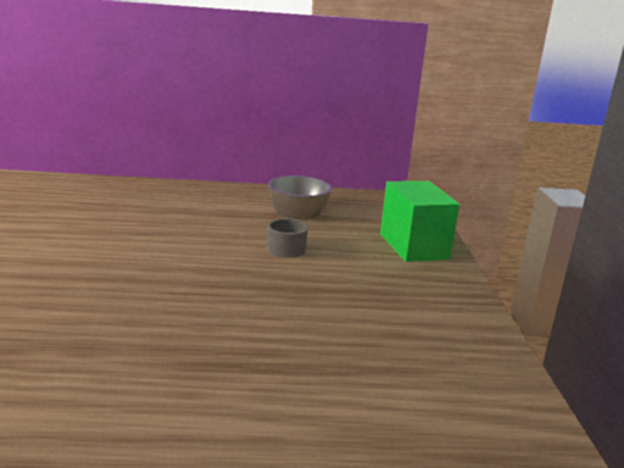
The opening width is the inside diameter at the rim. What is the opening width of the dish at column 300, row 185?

about 84mm

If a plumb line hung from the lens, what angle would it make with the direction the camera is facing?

about 67°

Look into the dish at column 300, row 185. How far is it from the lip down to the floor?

about 37mm

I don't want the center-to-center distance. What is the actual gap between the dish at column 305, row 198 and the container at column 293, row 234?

about 69mm

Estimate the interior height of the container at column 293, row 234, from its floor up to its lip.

about 29mm

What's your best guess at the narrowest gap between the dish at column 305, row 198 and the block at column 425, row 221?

about 87mm

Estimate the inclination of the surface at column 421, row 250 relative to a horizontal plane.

about 90°

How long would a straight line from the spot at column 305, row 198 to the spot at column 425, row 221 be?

about 182mm

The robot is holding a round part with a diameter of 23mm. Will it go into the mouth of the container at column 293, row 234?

yep

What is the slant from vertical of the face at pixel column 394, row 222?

about 0°

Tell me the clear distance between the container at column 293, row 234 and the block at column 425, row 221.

about 116mm

